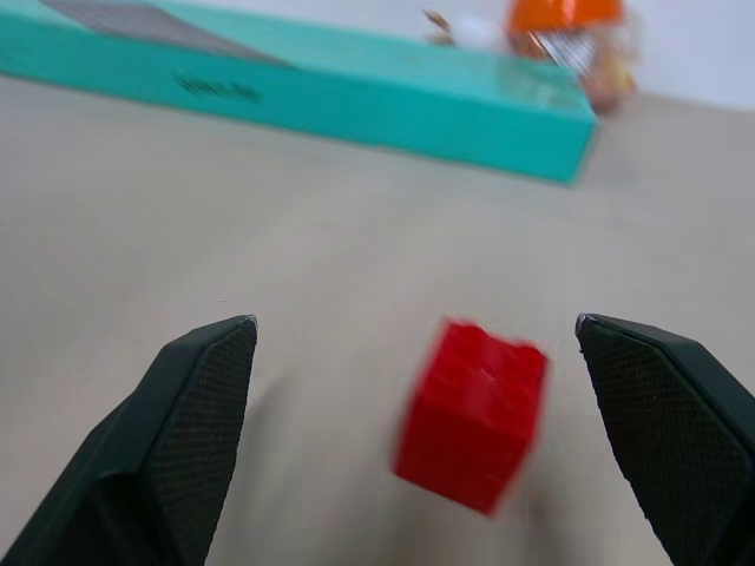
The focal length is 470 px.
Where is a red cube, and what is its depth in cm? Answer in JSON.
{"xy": [472, 413], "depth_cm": 10.1}
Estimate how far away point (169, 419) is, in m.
0.062
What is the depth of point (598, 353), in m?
0.092
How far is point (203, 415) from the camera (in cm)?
7.2
